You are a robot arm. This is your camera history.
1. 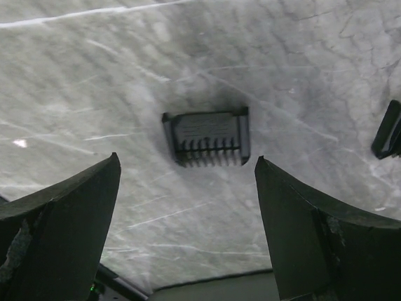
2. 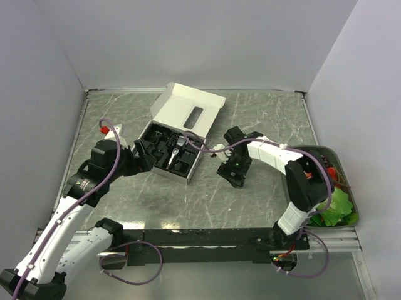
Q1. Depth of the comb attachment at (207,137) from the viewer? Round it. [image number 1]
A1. 16 cm.

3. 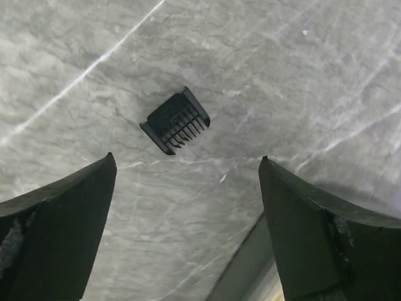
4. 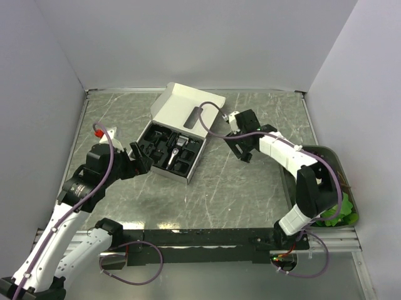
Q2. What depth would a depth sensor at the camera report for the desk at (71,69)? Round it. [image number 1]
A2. 15 cm.

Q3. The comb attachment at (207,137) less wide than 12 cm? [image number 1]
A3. Yes.

